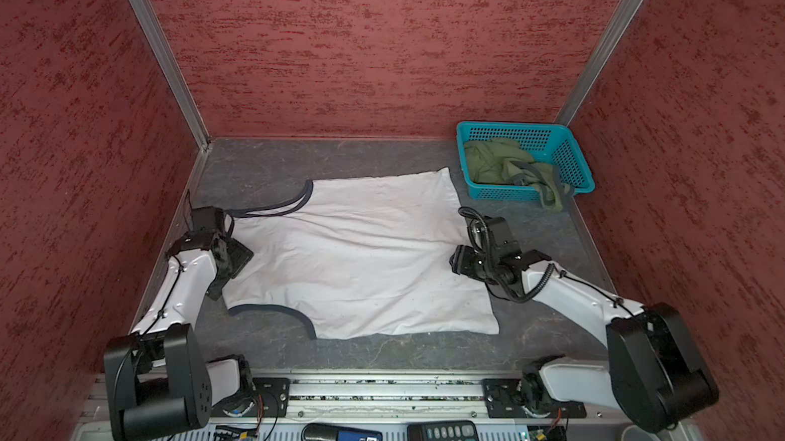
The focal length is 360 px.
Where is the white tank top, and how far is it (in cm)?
(368, 257), 96.2 cm
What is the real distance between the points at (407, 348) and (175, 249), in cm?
54.0
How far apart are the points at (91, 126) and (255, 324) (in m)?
0.56
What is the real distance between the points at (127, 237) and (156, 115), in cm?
33.7
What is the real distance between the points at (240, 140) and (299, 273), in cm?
55.4
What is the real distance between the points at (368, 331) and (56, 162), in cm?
70.7
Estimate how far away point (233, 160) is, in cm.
118.4
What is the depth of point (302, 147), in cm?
122.4
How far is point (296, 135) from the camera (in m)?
1.27
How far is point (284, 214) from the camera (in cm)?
103.5
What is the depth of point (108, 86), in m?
0.81
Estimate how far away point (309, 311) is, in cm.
85.8
